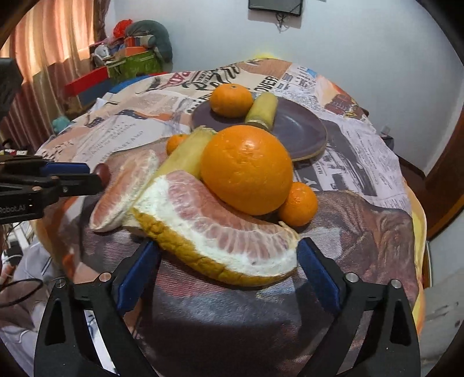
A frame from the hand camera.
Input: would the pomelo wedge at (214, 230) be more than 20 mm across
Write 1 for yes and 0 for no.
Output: 1
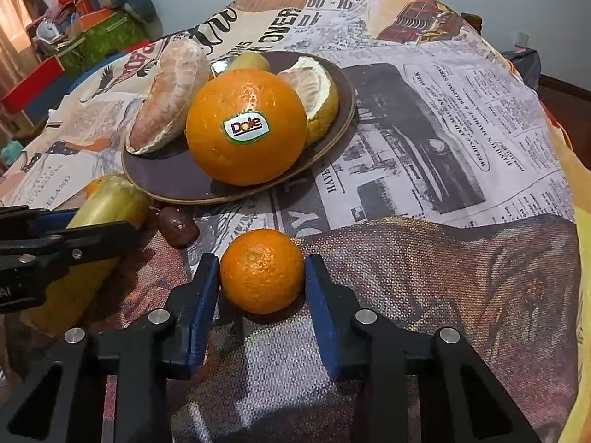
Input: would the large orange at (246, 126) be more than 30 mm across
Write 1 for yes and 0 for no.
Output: 1
